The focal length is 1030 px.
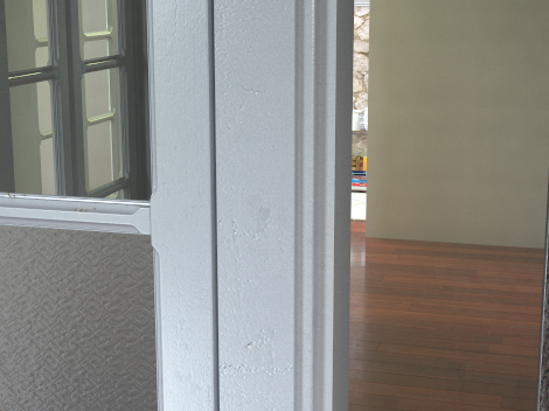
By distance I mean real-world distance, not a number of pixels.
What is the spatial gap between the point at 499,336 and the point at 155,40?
186 inches

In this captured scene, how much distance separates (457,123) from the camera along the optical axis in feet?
24.5

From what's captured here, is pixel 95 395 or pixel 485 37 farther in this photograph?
pixel 485 37

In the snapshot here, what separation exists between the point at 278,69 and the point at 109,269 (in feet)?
1.12

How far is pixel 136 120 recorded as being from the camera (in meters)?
1.24

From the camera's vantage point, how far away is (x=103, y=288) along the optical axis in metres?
1.29

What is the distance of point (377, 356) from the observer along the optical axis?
532 cm

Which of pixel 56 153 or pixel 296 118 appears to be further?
pixel 56 153

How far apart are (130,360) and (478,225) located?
21.3ft

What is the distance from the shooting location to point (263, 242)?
3.92ft

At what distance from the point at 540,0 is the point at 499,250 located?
5.78ft

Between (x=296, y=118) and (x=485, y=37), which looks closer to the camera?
(x=296, y=118)

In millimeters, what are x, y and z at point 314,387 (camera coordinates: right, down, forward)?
(48, 218, 1239)

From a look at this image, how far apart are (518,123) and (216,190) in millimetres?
6442

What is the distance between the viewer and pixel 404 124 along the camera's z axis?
298 inches

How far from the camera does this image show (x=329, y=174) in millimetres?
1191

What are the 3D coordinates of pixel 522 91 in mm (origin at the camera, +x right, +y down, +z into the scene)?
(1735, -797, 7310)

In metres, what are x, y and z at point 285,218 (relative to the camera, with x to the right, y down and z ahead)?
(0.01, 0.02, 1.18)

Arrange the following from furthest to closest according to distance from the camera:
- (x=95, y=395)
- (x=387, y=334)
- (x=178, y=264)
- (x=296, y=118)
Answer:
1. (x=387, y=334)
2. (x=95, y=395)
3. (x=178, y=264)
4. (x=296, y=118)

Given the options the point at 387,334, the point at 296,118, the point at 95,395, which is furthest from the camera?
the point at 387,334

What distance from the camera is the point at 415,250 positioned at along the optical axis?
7.44 meters

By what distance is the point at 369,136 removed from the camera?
25.2 feet

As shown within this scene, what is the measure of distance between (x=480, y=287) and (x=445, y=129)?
4.75 feet
